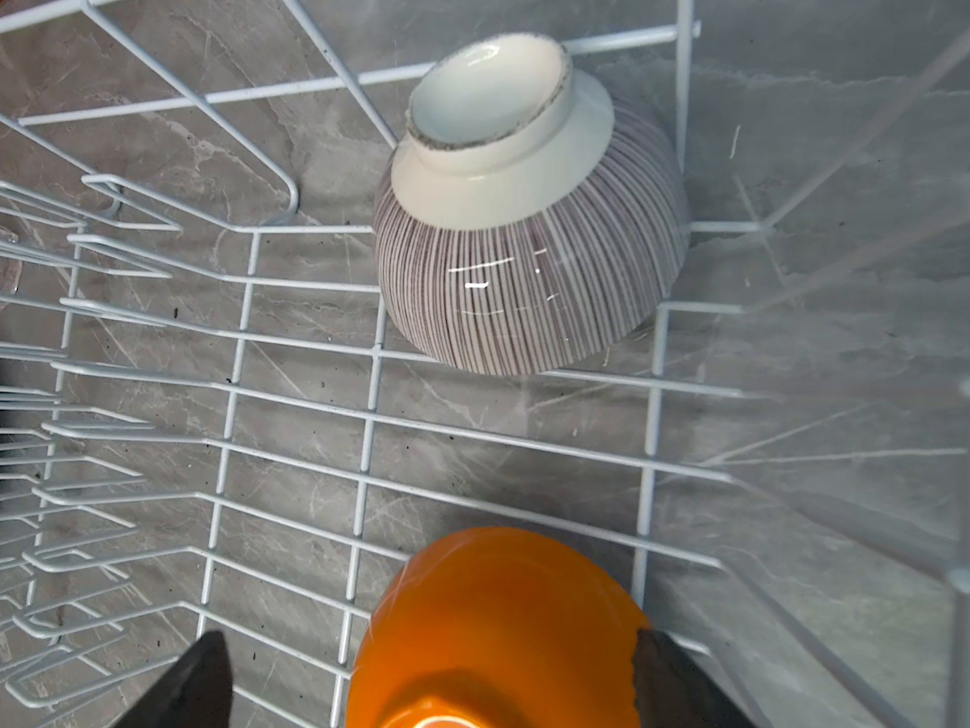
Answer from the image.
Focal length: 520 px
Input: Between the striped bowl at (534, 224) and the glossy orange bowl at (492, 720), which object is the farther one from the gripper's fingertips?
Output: the striped bowl
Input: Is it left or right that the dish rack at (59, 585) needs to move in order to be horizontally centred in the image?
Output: right
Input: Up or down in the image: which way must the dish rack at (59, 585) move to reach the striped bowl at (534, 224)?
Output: up
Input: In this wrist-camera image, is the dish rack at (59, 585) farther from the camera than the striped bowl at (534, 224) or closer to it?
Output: farther
